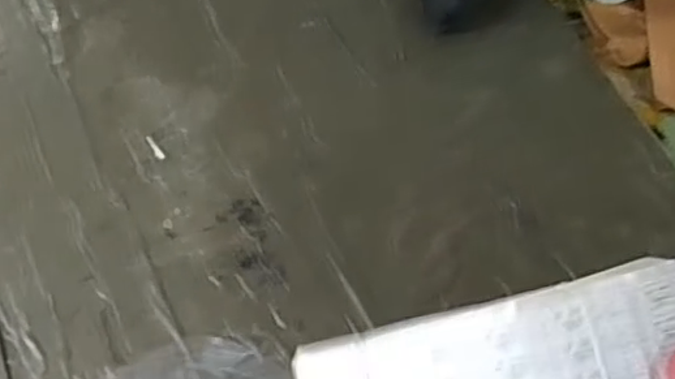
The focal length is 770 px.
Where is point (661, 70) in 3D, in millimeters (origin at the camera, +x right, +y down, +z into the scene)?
(279, -103, 720)

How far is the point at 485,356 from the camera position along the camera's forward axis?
49.3cm

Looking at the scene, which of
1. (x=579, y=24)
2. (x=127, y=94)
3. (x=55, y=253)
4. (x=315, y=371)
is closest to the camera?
(x=315, y=371)

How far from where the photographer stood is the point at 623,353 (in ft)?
1.628

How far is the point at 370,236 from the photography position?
0.619m

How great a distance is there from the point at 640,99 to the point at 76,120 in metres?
0.500

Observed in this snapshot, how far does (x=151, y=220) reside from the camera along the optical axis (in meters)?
0.599

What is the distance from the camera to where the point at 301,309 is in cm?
58.7

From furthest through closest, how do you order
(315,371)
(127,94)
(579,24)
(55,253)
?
(579,24) > (127,94) > (55,253) > (315,371)

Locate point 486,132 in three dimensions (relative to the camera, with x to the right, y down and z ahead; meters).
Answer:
(0.121, -0.047, 0.661)

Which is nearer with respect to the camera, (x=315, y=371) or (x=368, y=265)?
(x=315, y=371)

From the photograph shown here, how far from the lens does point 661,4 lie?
718 millimetres

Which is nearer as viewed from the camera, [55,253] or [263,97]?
[55,253]

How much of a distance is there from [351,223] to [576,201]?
18.1cm

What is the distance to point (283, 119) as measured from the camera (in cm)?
64.4

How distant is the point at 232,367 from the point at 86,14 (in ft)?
1.104

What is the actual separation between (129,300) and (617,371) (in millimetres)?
335

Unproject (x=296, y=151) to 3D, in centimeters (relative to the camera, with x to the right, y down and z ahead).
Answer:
(-3.5, -3.1, 63.6)

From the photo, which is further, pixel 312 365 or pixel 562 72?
pixel 562 72

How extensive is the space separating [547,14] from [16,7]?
0.465 meters

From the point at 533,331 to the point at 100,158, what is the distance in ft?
1.160

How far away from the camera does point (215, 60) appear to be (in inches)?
25.98

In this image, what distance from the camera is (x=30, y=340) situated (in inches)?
21.66
